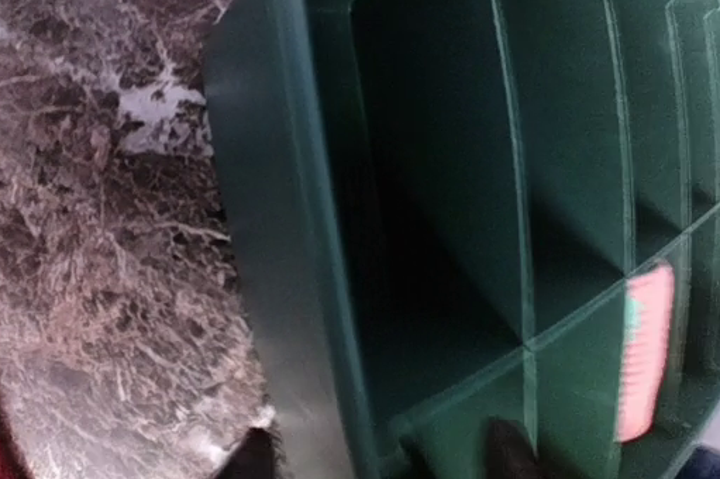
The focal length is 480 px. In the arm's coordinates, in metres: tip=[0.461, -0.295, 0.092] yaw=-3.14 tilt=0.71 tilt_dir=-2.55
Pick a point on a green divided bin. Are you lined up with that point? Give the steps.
Green divided bin: at (486, 104)
Spot straight below the gripper: (261, 354)
Error right in the image ~ 0.048 m
Error up in the image ~ 0.076 m
Image right, in the arm's axes = (cos(yaw), sin(yaw)) = (cos(-3.14), sin(-3.14)) = (-1.000, -0.002)
Image up, in the arm's axes = (-sin(yaw), cos(yaw)) = (0.002, -1.000)
Move = error right * image right + error up * image up = 0.048 * (-1.000, -0.002) + 0.076 * (0.002, -1.000) = (-0.048, -0.076) m
Target = tip + move = (0.461, -0.295) + (-0.048, -0.076) = (0.413, -0.371) m
Distance to move = sqrt((-0.048)**2 + (-0.076)**2) = 0.090 m
Lined up (within 0.02 m)? 0.090 >= 0.02, so no
